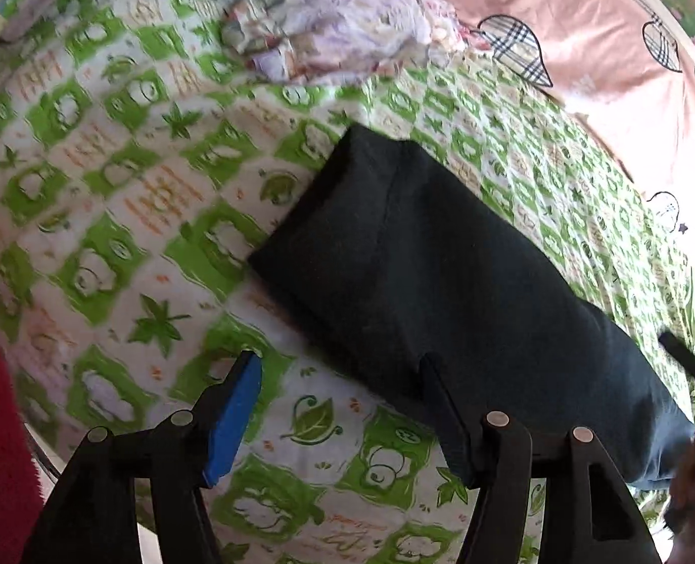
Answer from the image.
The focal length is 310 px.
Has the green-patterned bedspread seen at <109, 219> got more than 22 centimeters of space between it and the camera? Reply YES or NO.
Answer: NO
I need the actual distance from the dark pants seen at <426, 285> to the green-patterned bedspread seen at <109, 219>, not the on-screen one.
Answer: Around 15.7 centimeters
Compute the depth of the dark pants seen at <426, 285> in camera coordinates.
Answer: Around 13.6 centimeters
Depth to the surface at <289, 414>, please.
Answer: Around 12.3 centimeters
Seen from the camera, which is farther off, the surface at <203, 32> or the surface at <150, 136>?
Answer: The surface at <203, 32>
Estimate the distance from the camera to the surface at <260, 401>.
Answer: Around 12.1 centimeters
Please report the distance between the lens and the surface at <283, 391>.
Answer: Around 12.6 centimeters
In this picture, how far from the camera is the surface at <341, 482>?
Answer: Around 11.7 centimeters
